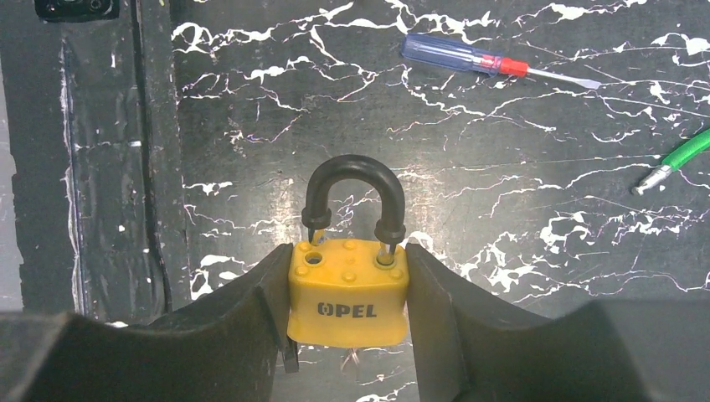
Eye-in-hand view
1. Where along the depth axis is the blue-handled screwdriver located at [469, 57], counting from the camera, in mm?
293 mm.
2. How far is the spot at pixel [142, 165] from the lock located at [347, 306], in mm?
Somewhere around 281 mm.
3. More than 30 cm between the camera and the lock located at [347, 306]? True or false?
false
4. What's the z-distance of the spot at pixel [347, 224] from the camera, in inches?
About 12.4 in.
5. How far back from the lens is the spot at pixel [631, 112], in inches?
Looks like 12.0 in.
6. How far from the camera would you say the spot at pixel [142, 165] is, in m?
Roughly 0.325 m from the viewpoint.
